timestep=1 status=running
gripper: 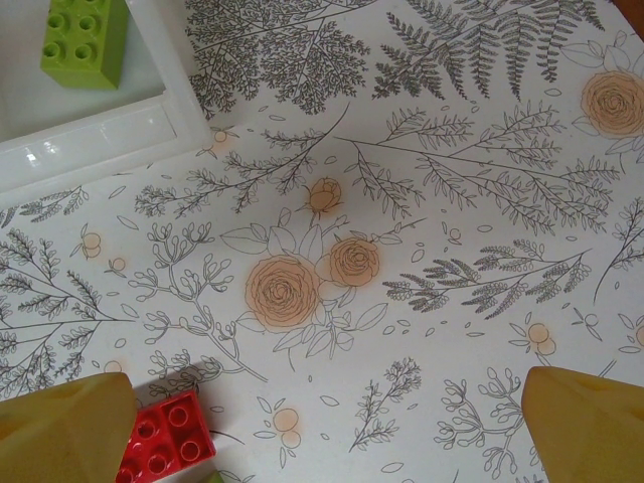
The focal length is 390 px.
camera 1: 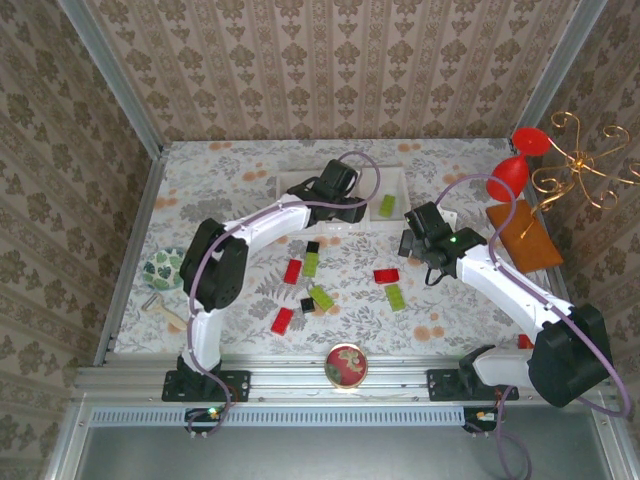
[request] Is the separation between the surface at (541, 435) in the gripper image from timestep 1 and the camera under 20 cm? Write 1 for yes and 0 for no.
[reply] 1
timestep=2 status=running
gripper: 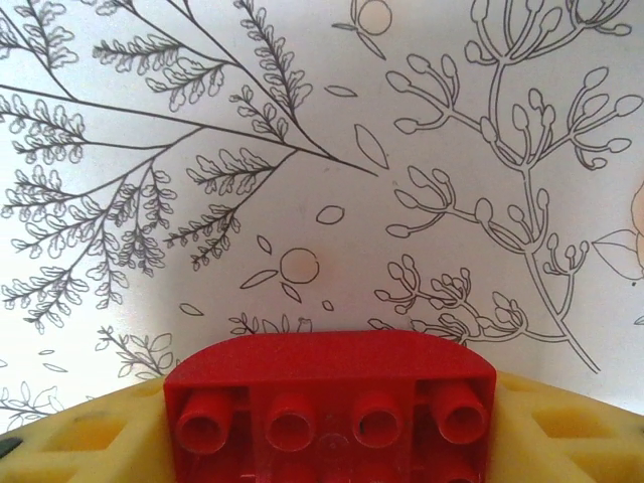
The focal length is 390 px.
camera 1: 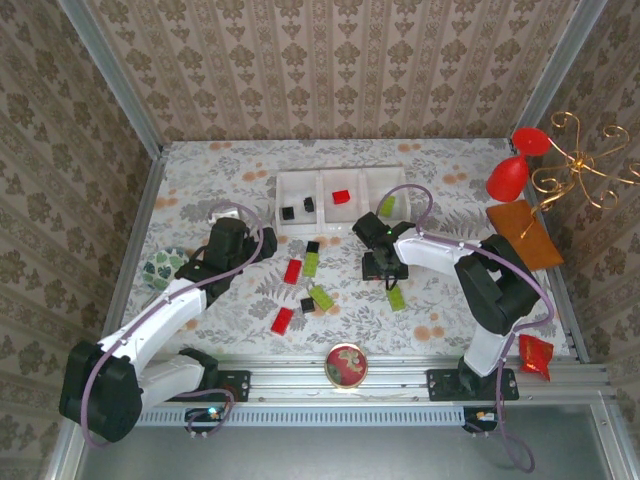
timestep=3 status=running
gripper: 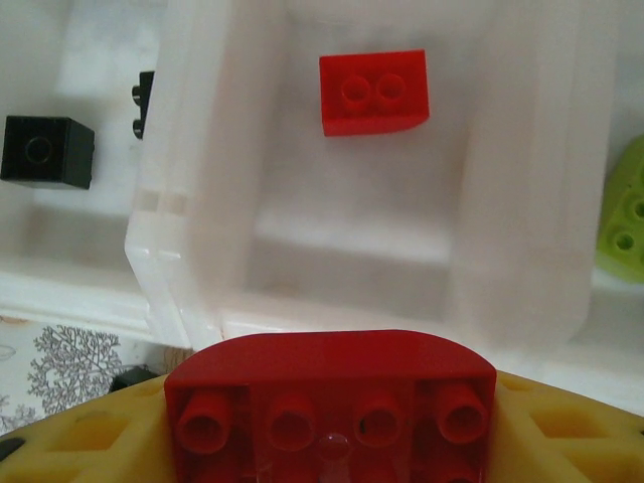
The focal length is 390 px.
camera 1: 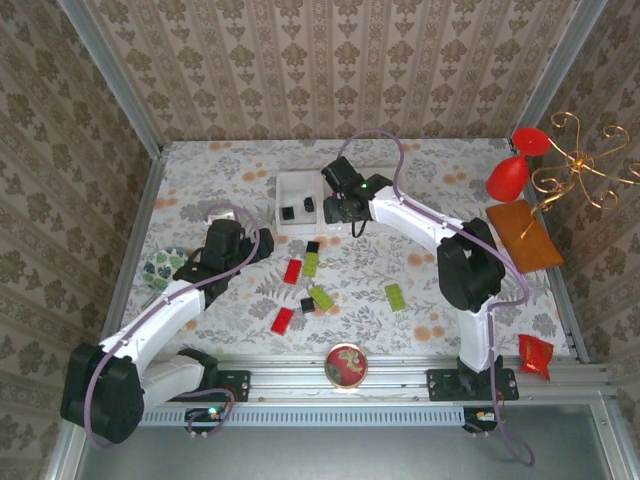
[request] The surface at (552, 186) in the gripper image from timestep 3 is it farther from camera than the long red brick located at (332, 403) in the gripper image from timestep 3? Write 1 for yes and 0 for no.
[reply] 1
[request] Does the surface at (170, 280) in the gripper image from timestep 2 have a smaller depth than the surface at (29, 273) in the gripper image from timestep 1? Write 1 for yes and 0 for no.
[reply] 1
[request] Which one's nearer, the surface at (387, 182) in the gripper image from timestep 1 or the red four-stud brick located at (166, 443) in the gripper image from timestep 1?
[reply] red four-stud brick located at (166, 443) in the gripper image from timestep 1
